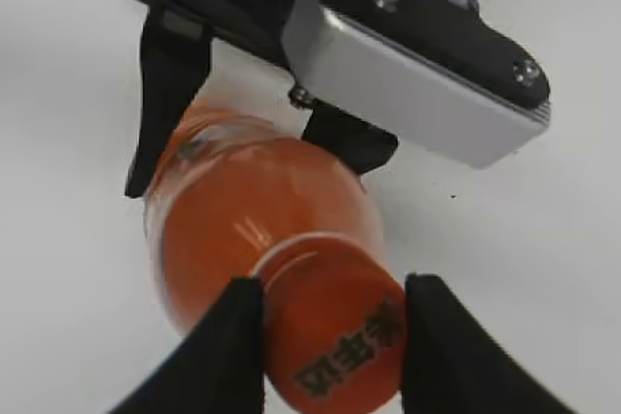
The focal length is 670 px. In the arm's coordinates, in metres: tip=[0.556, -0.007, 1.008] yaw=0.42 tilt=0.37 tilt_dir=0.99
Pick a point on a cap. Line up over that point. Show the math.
Cap: pixel (339, 346)
Where the gripper would land: (335, 333)
Offset right in the picture ≈ -0.002 m
Offset up in the picture ≈ 0.001 m
Picture right, in the arm's axes = (cos(yaw), sin(yaw)) = (cos(0.42), sin(0.42)) = (0.913, 0.408)
Picture up, in the arm's axes = (-sin(yaw), cos(yaw)) = (-0.408, 0.913)
Move = offset right · picture right + offset up · picture up = -0.002 · (0.913, 0.408) + 0.001 · (-0.408, 0.913) = (-0.002, 0.000) m
New position = tip + move = (0.556, -0.007) + (-0.002, 0.000) = (0.554, -0.007) m
Length of the move = √((-0.002)² + 0.000²) = 0.002 m
Lined up before the move (within 0.02 m)? 0.002 < 0.02, so yes
